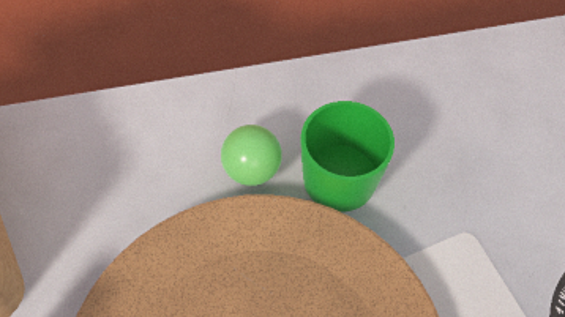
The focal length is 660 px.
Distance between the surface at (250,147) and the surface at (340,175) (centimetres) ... 6.1
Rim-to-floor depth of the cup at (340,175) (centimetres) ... 4.4
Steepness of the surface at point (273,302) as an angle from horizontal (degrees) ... 0
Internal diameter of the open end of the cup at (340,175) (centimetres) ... 5.2
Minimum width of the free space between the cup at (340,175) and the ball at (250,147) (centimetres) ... 1.3
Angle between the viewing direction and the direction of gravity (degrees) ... 31
